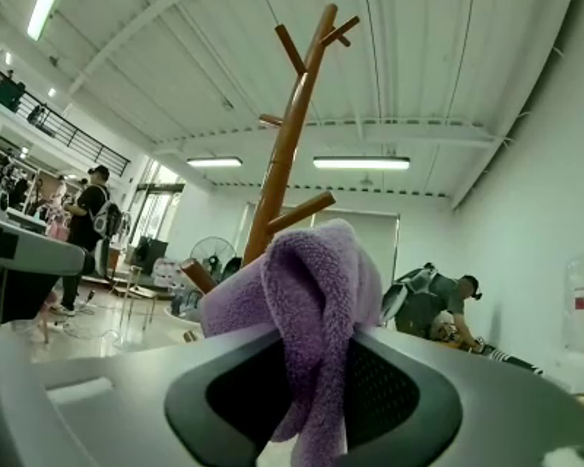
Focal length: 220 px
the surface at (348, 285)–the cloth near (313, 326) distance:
0.02m
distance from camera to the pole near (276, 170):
0.29m
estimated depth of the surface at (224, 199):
5.09m
